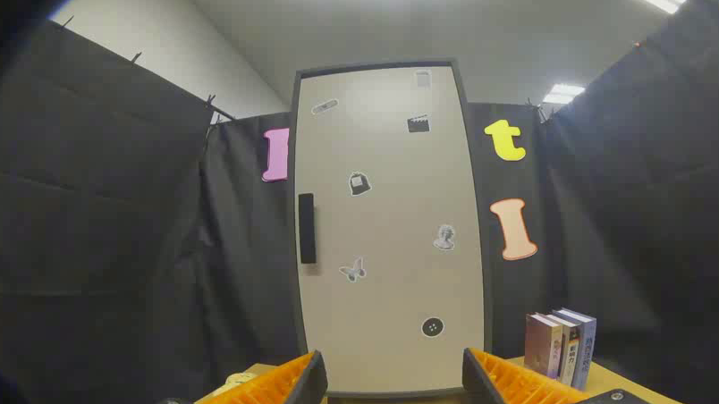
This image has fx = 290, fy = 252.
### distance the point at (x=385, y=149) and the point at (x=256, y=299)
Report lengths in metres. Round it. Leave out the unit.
0.95

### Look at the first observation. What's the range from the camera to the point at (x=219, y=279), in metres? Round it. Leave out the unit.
1.16

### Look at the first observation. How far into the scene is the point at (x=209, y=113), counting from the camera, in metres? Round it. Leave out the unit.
1.45

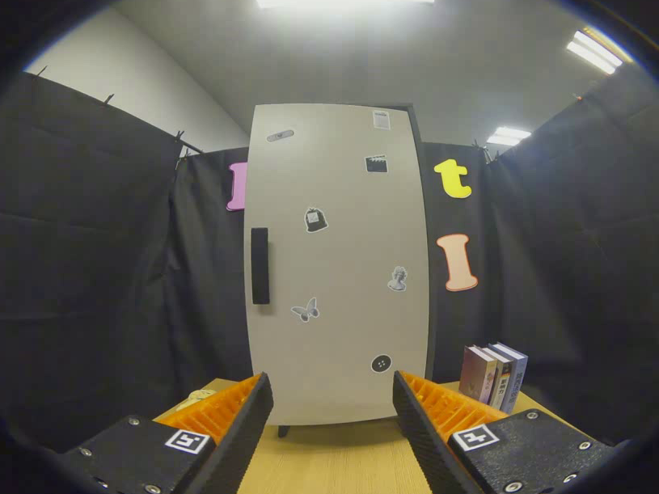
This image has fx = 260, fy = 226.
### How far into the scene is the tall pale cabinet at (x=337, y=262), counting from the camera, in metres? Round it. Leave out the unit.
0.48

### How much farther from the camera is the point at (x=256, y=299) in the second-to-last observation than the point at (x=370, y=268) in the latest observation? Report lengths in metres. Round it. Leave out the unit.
0.64

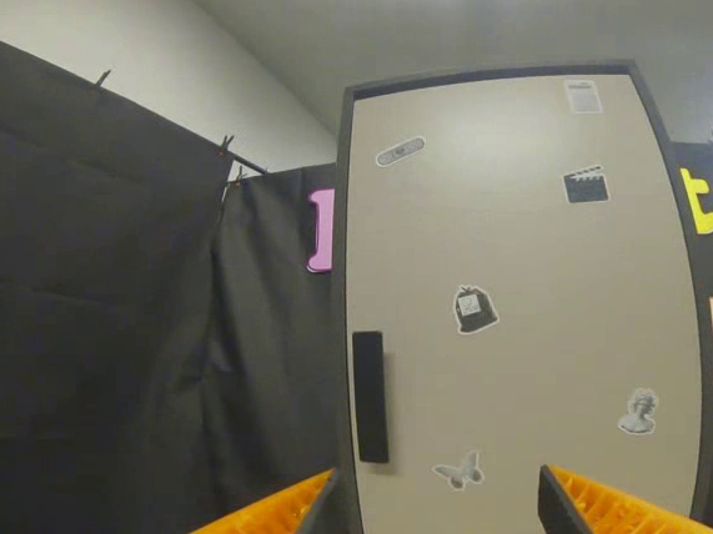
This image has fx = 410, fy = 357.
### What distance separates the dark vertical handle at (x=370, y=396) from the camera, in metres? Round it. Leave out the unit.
0.37

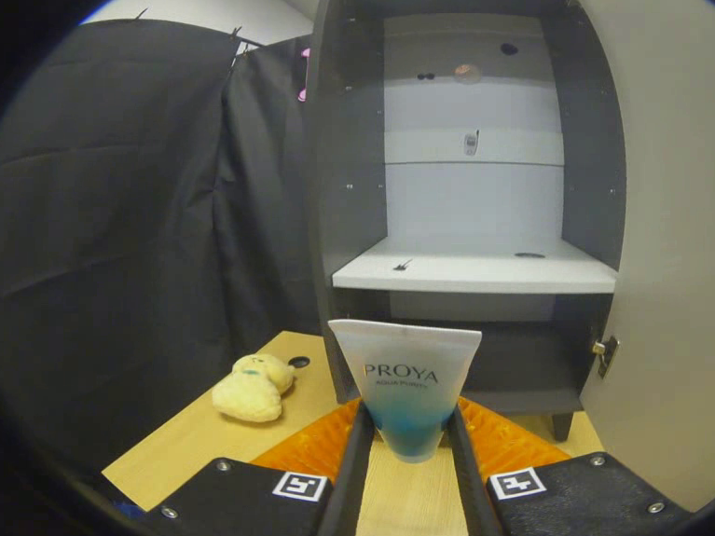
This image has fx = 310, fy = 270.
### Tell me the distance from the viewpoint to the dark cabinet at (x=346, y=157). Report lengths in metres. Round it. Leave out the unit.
0.16

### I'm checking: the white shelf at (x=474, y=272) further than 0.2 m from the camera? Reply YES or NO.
NO

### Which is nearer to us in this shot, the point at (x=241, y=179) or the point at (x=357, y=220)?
point at (x=357, y=220)

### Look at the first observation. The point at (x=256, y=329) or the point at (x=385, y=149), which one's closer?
point at (x=385, y=149)

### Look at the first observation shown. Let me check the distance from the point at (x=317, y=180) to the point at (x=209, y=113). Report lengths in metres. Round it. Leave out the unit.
1.30

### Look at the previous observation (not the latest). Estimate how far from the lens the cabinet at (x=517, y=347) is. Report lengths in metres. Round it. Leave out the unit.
0.34

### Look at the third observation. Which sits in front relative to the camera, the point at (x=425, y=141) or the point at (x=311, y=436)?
point at (x=425, y=141)

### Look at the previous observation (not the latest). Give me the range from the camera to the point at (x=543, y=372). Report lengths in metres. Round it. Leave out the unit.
0.32

